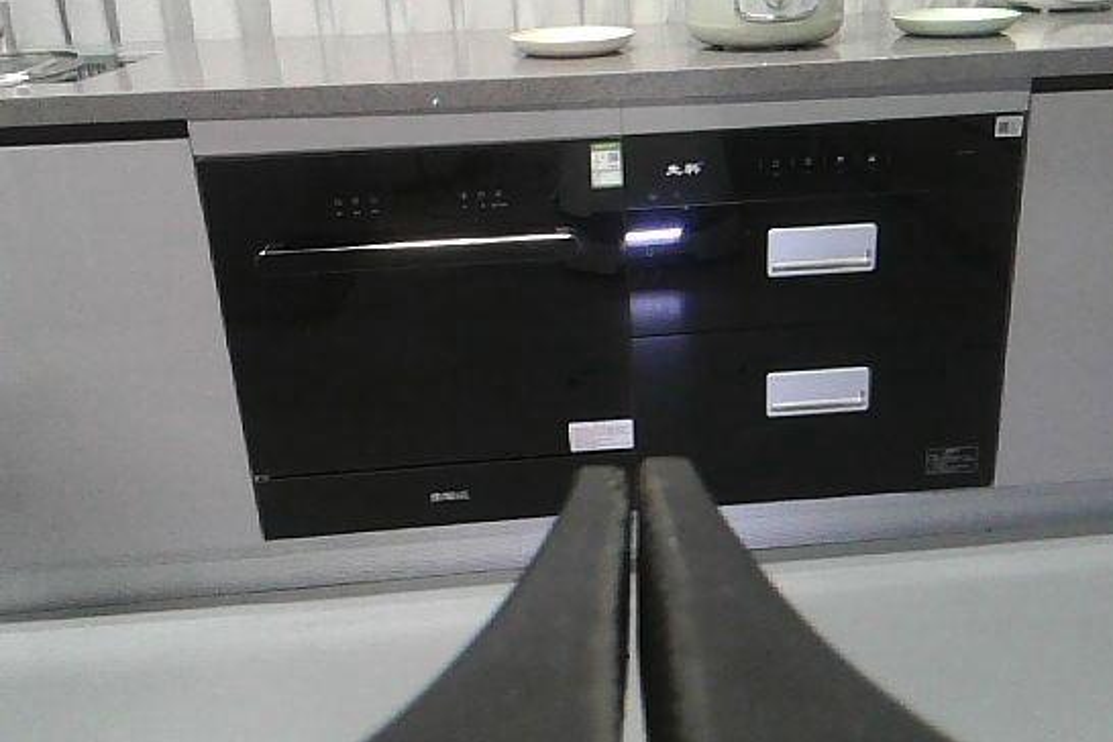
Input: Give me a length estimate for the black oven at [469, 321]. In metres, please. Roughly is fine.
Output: 1.2
